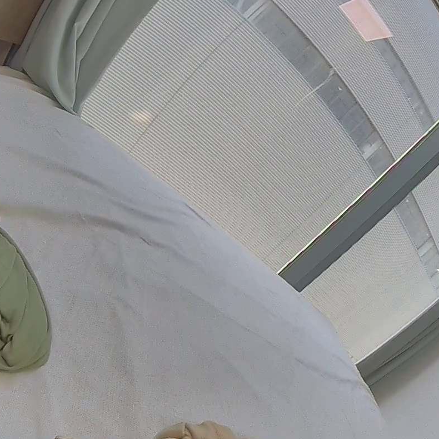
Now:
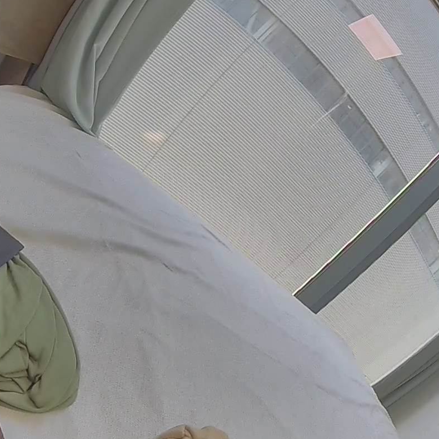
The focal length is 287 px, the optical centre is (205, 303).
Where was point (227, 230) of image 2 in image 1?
[210, 209]
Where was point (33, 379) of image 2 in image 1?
[5, 339]
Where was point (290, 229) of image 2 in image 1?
[274, 207]
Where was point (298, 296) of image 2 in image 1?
[282, 274]
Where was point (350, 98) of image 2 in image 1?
[340, 79]
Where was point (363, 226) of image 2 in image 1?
[347, 205]
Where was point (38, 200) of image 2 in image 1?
[16, 176]
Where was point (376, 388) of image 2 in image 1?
[359, 366]
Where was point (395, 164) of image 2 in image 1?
[385, 147]
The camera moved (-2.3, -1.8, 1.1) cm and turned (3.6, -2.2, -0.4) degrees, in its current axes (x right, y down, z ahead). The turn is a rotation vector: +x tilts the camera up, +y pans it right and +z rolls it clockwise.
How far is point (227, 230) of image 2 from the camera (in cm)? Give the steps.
Match in image 1: (210, 209)
Lens distortion: small
With the camera's turn undone = (210, 209) rotated by (-3.6, 2.2, 0.4) degrees = (221, 229)
Shift in x = 221 - 227 = -6 px, too small to triangulate
Depth by eye ≈ 132.1 cm
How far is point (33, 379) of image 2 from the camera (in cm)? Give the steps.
Match in image 1: (5, 339)
Lens distortion: too large to triangulate
Depth by eye ≈ 20.5 cm
